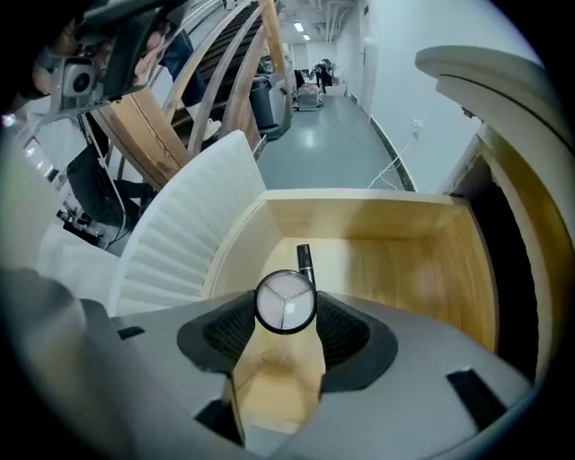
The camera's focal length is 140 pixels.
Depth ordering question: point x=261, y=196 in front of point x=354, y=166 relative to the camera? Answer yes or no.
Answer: Yes.
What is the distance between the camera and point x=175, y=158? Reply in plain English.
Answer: 37.6 centimeters, roughly.
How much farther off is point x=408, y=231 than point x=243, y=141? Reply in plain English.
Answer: Estimated 6.0 centimeters.
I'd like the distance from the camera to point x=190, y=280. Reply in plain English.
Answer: Point x=190, y=280 sits about 9.7 centimeters away.
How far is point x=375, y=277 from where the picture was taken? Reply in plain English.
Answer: It's 17.6 centimeters away.
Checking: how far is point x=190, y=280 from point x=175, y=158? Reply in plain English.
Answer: I'd say 51.2 centimeters.
